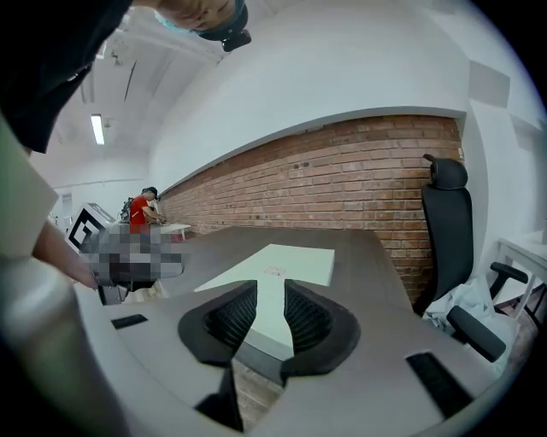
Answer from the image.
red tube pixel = not in the image
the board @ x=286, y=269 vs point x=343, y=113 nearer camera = the board @ x=286, y=269
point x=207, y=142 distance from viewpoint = 116 cm
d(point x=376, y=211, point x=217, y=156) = 132 cm
